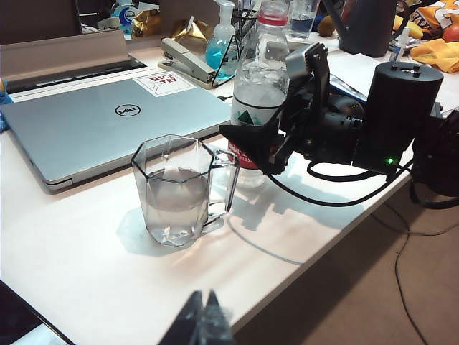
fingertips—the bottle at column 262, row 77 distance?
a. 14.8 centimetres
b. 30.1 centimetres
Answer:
b. 30.1 centimetres
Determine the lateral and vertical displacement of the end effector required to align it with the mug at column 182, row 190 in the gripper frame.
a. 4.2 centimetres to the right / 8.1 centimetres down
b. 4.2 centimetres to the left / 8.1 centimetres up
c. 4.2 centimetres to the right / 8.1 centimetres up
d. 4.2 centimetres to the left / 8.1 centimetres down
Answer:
d. 4.2 centimetres to the left / 8.1 centimetres down
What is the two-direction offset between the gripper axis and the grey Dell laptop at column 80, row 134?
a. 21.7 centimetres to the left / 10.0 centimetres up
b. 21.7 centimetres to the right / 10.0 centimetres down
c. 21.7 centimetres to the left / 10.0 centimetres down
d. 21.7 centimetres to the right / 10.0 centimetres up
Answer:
c. 21.7 centimetres to the left / 10.0 centimetres down
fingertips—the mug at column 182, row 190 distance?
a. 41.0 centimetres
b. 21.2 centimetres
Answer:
b. 21.2 centimetres
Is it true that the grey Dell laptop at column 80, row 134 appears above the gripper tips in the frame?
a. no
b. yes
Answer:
b. yes
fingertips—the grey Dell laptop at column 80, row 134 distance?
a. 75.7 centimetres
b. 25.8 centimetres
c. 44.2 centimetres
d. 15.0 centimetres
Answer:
c. 44.2 centimetres
